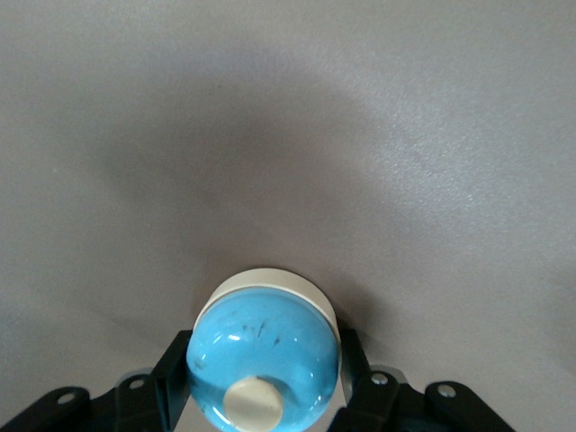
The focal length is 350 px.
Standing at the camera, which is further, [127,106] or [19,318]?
[19,318]

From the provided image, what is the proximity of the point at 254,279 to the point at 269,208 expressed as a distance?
2.9 centimetres

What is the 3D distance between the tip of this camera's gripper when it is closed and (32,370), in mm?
114

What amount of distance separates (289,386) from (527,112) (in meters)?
0.128

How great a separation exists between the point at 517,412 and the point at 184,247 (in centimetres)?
16.1

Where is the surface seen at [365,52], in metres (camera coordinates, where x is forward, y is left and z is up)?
(0.126, -0.027, 0.060)

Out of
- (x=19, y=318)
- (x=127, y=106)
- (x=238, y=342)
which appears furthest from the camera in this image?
(x=19, y=318)

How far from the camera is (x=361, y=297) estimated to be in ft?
0.477

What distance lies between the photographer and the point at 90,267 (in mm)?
153

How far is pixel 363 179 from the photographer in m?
0.135

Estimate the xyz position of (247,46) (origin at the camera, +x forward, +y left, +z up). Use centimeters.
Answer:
(12.8, 1.6, 6.3)

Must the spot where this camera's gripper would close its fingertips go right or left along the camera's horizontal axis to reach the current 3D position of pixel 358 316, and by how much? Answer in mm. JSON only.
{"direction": "right", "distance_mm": 40}

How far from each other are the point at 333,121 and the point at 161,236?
8.5 cm

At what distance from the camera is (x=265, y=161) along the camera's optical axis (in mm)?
137

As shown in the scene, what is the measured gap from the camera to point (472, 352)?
0.481ft

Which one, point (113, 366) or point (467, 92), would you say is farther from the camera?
point (113, 366)

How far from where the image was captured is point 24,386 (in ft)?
0.554

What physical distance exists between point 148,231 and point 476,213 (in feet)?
0.436

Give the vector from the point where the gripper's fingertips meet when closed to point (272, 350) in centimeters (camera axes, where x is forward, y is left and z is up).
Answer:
(-4.8, -0.5, 1.6)

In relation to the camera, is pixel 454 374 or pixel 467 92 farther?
pixel 454 374

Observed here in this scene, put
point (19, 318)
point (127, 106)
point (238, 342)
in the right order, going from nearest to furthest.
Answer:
point (238, 342), point (127, 106), point (19, 318)

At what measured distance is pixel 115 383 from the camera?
16.5 cm

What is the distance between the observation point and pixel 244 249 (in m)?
0.145

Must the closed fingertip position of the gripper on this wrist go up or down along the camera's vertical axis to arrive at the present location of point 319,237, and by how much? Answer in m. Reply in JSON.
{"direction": "up", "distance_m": 0.052}

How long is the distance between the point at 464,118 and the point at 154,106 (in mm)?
118

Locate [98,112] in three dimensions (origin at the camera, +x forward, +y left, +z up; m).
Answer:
(0.138, 0.076, 0.042)

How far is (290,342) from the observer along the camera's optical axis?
0.117m
